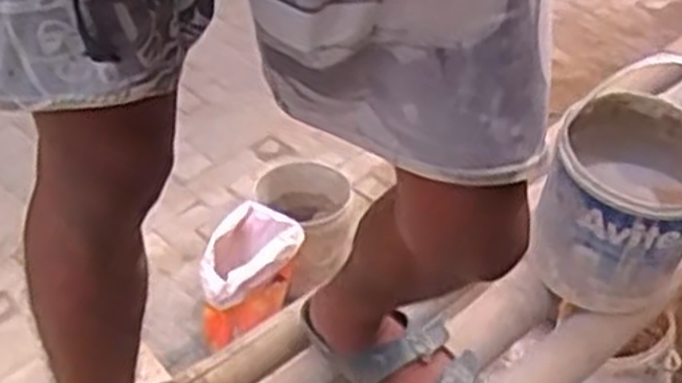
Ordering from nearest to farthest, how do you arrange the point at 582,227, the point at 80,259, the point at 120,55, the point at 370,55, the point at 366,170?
the point at 120,55 → the point at 370,55 → the point at 80,259 → the point at 582,227 → the point at 366,170

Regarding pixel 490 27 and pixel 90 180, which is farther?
pixel 90 180

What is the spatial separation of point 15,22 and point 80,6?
0.047 meters

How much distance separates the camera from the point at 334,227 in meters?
2.662

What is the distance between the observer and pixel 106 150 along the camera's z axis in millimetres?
623

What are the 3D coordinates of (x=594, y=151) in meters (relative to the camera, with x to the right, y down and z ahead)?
(0.279, -0.044, 1.078)

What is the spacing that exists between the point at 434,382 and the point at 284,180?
1770 millimetres

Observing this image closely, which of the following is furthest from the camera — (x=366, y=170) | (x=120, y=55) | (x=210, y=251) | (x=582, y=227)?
(x=366, y=170)

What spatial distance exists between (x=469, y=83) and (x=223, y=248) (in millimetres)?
1874

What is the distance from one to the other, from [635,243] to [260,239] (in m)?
1.521

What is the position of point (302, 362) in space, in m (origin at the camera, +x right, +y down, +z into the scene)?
(-0.042, 0.187, 1.065)

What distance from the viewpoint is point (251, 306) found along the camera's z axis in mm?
2447

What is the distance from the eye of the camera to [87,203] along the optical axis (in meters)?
0.654

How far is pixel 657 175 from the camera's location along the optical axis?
103.8 centimetres

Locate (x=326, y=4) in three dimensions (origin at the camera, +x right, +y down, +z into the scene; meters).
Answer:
(-0.009, -0.113, 0.592)

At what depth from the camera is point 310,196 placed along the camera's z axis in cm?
272.1

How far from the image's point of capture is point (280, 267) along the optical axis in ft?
8.041

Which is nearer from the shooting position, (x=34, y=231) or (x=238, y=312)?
(x=34, y=231)

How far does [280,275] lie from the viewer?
2494 mm

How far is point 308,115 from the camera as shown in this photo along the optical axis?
67.5cm

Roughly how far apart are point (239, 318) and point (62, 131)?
1.860m

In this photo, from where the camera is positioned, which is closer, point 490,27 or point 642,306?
point 490,27

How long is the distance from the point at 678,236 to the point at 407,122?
0.507m
